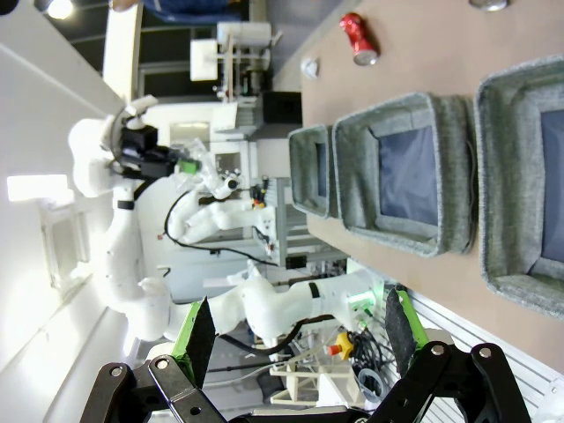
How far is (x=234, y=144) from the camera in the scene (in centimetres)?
593.2

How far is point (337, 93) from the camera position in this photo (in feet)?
2.580

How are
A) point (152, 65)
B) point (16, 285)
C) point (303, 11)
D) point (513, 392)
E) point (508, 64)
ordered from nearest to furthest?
point (513, 392) → point (508, 64) → point (16, 285) → point (303, 11) → point (152, 65)

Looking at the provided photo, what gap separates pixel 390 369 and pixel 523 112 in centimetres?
82.9

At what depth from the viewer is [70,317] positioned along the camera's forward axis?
7.755 feet

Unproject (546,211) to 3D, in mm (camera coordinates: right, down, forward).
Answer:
(292, -8, 268)

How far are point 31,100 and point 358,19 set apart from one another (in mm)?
2528

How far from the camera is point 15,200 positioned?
1.715 m

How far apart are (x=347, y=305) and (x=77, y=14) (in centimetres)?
649.7

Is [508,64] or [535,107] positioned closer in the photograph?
[535,107]

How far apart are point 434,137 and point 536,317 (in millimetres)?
258

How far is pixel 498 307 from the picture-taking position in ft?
1.152

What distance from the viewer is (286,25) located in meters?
4.070

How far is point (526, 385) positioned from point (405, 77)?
60.5cm

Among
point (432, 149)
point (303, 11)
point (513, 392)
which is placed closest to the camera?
point (513, 392)

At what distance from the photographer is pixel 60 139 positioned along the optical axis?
2478 millimetres

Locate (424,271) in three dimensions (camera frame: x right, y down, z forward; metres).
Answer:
(0.247, 0.090, 0.515)

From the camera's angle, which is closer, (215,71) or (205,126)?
(215,71)

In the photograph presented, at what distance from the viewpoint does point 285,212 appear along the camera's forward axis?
2.298 meters

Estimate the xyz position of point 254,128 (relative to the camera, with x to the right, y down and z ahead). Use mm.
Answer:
(-232, -789, 2711)

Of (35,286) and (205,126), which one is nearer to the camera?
(35,286)

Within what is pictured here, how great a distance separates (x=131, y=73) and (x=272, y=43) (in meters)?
2.530

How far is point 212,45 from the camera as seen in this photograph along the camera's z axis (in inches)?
176.22
